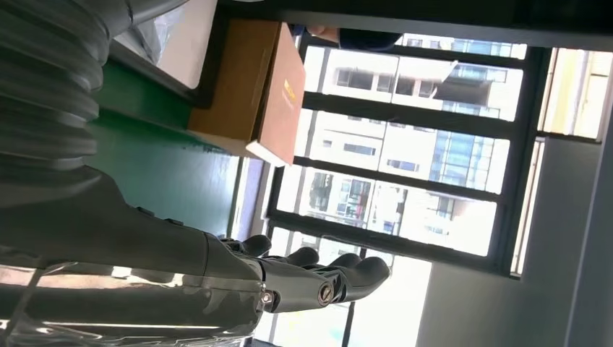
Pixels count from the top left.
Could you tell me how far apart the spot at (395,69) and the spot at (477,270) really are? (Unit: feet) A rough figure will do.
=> 6 feet
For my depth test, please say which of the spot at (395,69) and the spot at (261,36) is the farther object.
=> The spot at (395,69)
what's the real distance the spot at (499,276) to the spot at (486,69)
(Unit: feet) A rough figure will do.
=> 6 feet
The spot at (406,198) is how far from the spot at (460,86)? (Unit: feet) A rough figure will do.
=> 4 feet
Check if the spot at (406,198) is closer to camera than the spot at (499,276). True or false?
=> False
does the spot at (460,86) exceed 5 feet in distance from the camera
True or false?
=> True
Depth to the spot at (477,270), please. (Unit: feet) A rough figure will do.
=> 8 feet
